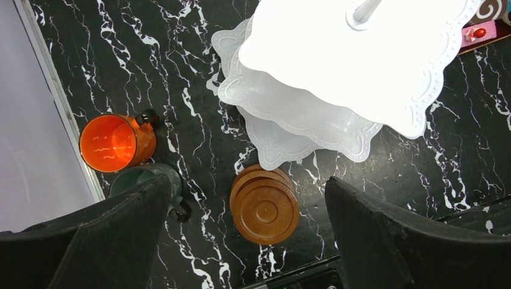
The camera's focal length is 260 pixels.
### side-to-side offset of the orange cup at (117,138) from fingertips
It comes to 22.9cm to the left.

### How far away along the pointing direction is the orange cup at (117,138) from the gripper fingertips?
Approx. 21.9cm.

